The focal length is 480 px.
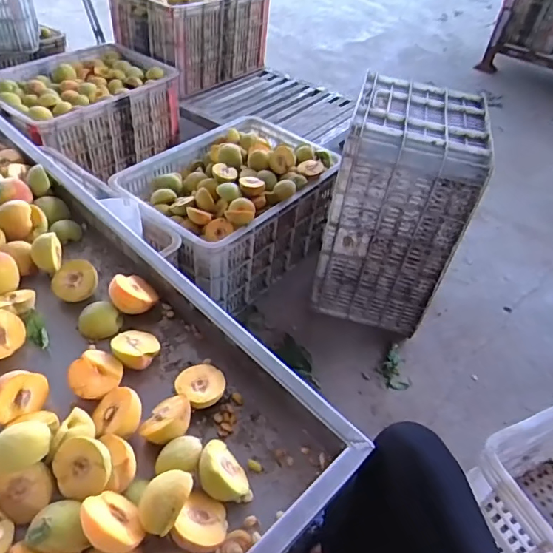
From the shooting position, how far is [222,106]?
1760mm

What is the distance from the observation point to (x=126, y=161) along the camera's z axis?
1543 millimetres

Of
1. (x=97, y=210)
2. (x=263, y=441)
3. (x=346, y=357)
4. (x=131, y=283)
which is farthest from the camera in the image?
(x=346, y=357)

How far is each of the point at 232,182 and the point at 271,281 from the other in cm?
30.0

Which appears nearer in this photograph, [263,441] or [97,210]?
[263,441]

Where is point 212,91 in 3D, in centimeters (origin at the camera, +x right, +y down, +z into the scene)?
(-24.4, -70.6, 184.5)

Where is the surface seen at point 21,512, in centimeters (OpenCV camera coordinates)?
(-25.2, 23.4, 47.8)

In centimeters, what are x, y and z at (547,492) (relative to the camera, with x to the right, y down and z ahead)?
(53.7, 42.9, 95.9)

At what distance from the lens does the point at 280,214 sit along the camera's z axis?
3.792 feet

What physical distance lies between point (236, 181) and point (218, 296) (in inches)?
11.20

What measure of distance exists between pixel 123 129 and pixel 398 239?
91.9 cm

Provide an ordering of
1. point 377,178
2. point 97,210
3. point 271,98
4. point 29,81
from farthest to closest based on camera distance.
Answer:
point 271,98 > point 29,81 > point 377,178 > point 97,210

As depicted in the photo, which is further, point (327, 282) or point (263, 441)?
point (327, 282)

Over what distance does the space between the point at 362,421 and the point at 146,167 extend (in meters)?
0.81

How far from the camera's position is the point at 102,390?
0.58 meters

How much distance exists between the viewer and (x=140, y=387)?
0.62m

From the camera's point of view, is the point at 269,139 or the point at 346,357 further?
the point at 269,139

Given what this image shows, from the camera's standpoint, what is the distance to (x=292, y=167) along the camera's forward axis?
123.5 cm

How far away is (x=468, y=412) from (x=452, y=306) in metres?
0.29

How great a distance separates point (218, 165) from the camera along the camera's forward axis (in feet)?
3.92

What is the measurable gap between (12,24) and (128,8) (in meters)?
0.37

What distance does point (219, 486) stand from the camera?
496 mm

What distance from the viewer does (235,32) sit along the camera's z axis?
1799 mm
